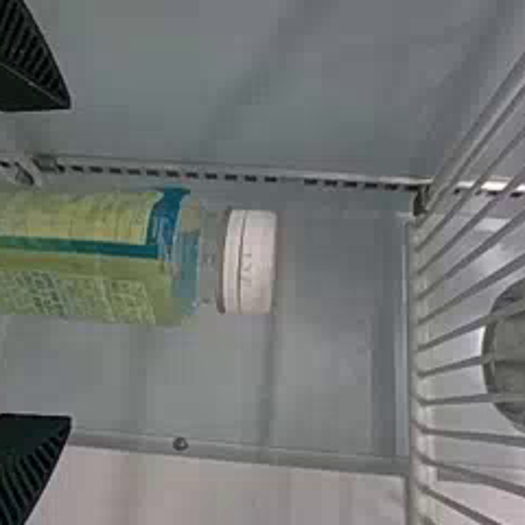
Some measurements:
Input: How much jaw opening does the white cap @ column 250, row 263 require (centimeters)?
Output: Approx. 1.8 cm.
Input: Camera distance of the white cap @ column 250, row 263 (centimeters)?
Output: Approx. 16.5 cm.
